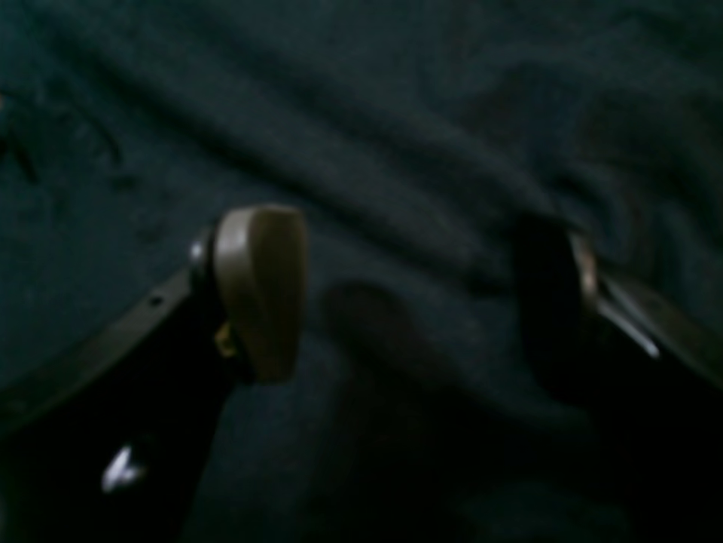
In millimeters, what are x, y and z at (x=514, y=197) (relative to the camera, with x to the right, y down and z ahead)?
(41, -20, 106)

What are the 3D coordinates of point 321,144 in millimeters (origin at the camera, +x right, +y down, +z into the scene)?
(-11, -38, 125)

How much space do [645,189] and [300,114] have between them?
100 mm

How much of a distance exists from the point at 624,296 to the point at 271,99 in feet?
0.37

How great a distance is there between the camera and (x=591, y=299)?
0.07m

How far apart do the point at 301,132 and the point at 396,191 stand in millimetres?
35

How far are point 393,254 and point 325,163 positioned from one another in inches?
1.34

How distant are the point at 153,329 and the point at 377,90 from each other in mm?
91

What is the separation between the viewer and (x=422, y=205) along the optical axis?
11.5 cm

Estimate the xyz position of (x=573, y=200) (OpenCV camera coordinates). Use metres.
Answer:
(0.057, -0.019, 0.105)

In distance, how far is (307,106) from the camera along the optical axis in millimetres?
128

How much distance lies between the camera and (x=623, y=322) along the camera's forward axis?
2.49 inches

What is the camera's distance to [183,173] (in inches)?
5.45

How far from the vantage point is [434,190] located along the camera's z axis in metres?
0.11

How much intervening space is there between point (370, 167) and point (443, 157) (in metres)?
0.02

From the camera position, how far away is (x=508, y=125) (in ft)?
0.37

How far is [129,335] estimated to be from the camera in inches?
2.59

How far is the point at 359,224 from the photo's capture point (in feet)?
0.39
